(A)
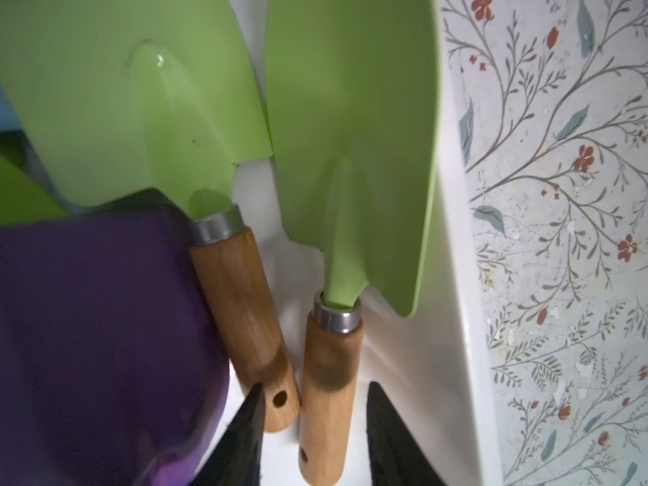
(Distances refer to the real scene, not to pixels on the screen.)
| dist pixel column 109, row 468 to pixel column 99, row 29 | 110mm |
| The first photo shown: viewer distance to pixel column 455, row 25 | 131mm |
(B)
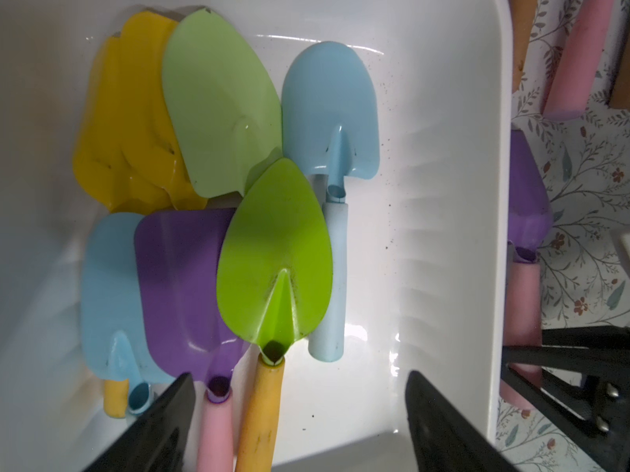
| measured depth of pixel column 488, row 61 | 144mm |
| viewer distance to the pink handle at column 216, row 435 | 153mm |
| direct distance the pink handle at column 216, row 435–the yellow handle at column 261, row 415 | 28mm |
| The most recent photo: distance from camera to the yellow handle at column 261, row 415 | 157mm |
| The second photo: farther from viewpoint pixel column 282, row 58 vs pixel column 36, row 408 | pixel column 282, row 58 |
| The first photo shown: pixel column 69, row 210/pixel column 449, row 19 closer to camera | pixel column 69, row 210 |
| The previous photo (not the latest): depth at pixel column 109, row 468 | 70mm |
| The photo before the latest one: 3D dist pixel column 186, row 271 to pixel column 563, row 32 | 216mm |
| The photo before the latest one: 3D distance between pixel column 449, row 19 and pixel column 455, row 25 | 4mm |
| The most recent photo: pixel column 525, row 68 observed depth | 232mm |
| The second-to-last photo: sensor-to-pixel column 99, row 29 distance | 71mm |
